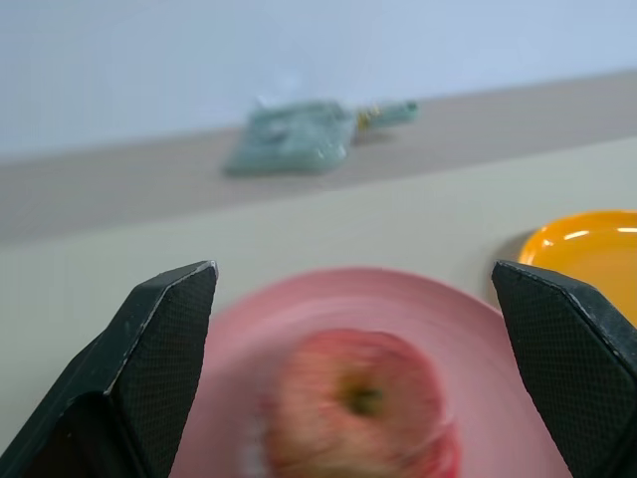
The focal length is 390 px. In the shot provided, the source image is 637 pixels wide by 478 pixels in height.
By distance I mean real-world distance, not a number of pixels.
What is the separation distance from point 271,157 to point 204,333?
0.34 meters

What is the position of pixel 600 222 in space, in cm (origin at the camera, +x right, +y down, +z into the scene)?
(21.1, -1.4, 29.1)

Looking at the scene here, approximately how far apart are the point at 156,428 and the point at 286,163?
14.12 inches

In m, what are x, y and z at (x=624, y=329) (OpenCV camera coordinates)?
(0.051, 0.015, 0.065)

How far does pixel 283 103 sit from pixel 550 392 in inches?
19.20

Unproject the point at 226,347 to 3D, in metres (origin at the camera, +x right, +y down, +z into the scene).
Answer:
(-0.049, 0.057, 0.210)

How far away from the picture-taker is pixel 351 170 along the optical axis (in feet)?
1.33

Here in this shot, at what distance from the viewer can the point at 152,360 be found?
0.07 meters

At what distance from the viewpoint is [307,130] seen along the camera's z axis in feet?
1.49

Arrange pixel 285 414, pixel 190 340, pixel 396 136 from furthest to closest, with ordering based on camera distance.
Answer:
pixel 396 136
pixel 285 414
pixel 190 340

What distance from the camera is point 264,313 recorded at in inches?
8.99

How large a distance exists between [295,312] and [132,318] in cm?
16.9

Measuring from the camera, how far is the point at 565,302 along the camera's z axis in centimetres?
7.2

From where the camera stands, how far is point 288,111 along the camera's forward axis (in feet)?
1.63

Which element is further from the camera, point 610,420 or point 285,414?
point 285,414

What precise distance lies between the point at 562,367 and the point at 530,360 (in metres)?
0.01

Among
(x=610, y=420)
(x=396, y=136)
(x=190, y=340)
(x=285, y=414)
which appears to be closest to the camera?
(x=610, y=420)

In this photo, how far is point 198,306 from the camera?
89 millimetres

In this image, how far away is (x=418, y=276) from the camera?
0.24m

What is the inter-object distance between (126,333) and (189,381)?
0.070ft

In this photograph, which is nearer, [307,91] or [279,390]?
[279,390]

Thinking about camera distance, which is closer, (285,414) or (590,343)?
(590,343)

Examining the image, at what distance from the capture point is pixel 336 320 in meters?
0.23
